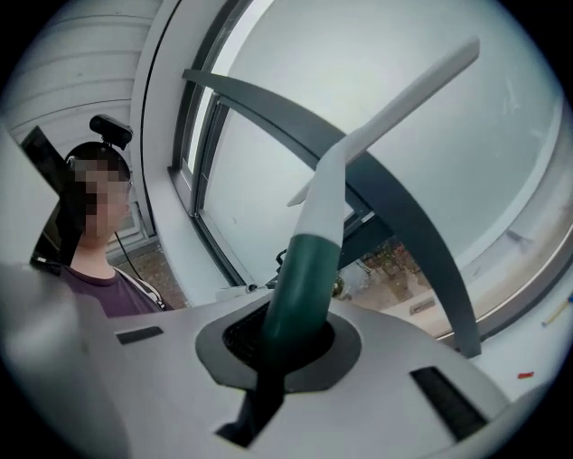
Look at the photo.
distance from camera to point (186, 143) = 38.0 in.
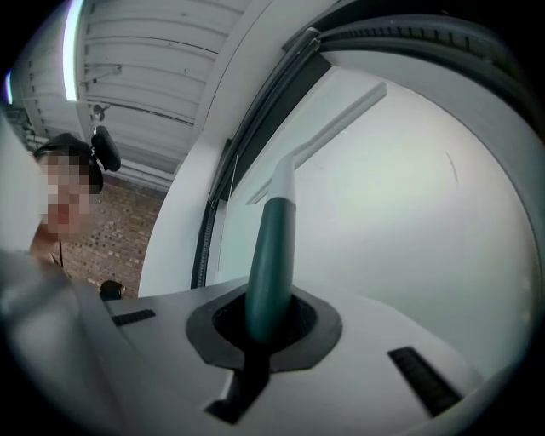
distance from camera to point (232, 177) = 21.3 in.
